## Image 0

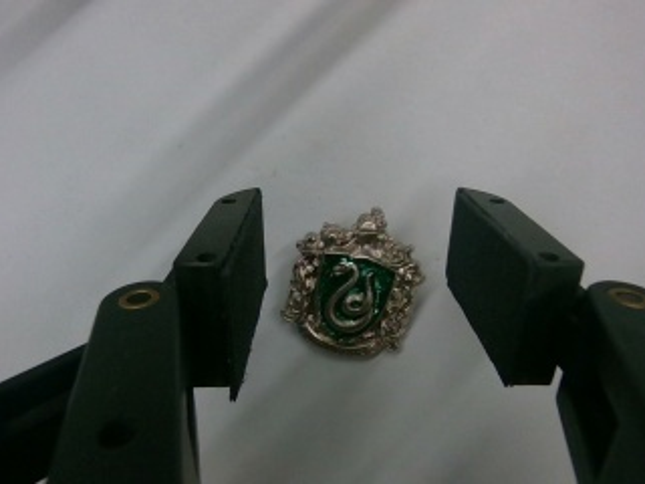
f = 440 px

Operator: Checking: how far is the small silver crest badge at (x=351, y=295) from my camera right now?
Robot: 11.5 centimeters
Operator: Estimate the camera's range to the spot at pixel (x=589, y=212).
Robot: 12.2 centimeters
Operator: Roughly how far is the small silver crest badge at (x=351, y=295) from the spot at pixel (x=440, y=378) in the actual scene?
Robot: 3.3 centimeters
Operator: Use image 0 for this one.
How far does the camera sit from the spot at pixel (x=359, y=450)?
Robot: 11.5 centimeters
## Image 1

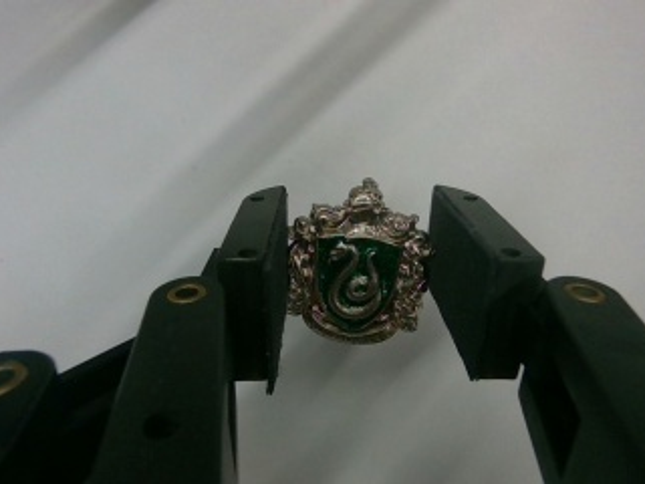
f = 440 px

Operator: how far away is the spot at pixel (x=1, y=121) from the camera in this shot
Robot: 14.9 centimeters
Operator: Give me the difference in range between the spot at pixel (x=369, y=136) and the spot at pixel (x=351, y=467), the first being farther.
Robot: 2.1 centimeters
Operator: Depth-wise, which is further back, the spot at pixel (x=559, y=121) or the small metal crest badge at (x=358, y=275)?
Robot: the spot at pixel (x=559, y=121)
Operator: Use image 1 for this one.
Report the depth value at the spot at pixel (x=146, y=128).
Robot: 14.6 centimeters
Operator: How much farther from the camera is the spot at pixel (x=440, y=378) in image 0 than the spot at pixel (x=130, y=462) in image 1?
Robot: 7.1 centimeters
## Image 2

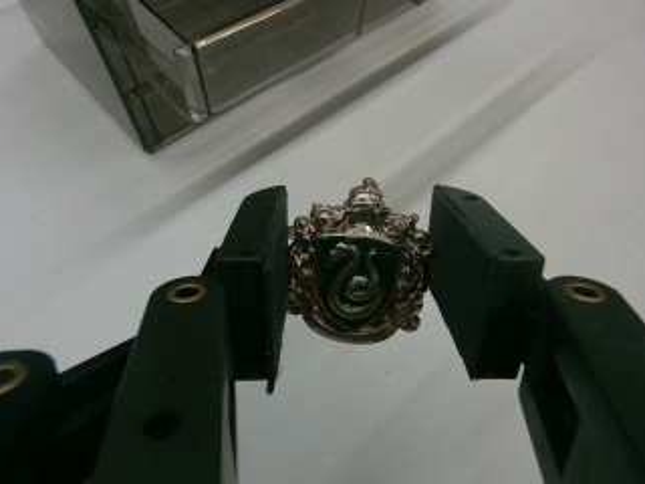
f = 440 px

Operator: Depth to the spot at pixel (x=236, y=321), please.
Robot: 8.3 centimeters
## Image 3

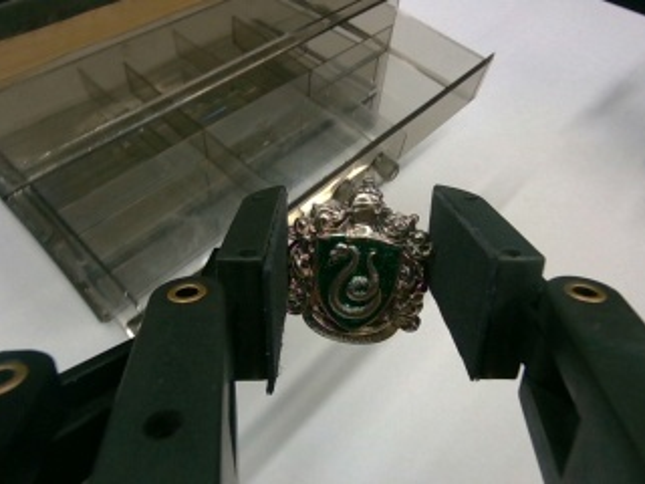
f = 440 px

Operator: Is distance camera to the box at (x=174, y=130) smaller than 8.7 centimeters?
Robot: no
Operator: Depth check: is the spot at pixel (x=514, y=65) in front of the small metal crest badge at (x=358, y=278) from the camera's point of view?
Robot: no
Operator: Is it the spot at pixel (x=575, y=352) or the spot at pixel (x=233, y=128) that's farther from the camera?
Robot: the spot at pixel (x=233, y=128)
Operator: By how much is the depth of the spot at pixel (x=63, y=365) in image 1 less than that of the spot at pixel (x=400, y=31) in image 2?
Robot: 16.7 centimeters
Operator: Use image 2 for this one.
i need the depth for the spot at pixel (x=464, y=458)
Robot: 15.9 centimeters
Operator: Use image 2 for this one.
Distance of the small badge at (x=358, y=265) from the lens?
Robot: 10.3 centimeters
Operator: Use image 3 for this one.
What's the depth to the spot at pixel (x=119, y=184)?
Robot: 19.1 centimeters
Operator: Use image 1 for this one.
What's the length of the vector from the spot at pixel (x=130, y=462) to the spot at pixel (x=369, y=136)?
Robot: 11.7 centimeters
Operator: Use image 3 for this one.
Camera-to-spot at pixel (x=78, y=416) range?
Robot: 6.7 centimeters
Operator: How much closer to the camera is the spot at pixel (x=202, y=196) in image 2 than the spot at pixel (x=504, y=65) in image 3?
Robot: 19.4 centimeters
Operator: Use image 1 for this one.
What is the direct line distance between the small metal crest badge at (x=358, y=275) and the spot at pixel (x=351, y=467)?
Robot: 5.8 centimeters
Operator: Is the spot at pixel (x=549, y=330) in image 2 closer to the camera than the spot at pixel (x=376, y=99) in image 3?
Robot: yes
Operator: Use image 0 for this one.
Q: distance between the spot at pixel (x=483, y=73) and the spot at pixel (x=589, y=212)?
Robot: 5.1 centimeters
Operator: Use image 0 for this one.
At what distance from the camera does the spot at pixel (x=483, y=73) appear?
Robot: 13.1 centimeters
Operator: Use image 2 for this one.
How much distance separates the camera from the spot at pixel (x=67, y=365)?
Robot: 17.7 centimeters
